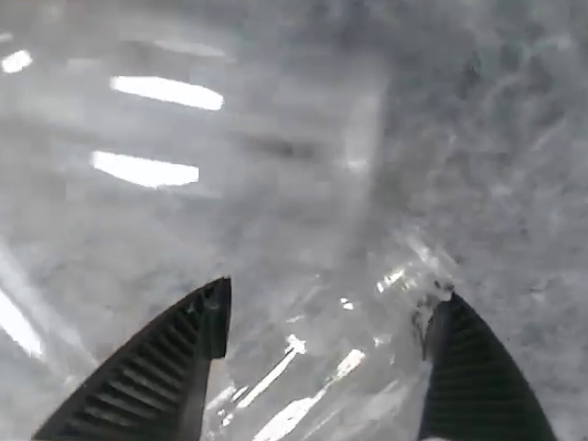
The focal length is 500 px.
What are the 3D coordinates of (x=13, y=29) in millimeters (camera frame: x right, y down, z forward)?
(-66, -45, 117)

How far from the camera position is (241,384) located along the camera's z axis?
5.80 inches

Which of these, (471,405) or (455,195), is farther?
(455,195)

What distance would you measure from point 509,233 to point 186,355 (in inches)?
3.55

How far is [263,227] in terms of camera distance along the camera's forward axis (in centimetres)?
13.6

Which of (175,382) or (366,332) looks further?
(366,332)

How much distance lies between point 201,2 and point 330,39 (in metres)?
0.031

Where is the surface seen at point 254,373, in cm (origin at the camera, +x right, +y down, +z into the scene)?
(-1.2, 4.5, 14.6)

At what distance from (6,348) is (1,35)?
0.091 metres

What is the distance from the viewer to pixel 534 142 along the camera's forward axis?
12.6 centimetres

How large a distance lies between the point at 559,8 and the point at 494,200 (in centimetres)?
4.7

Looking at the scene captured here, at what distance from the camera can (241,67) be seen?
0.394ft

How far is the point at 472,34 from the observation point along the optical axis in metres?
0.116

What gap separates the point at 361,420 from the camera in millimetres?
152

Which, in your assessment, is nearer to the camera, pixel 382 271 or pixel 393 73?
pixel 393 73

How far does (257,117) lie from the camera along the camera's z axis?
12.4 cm

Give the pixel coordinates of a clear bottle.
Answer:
(311,382)

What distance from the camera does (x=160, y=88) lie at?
12.2 cm
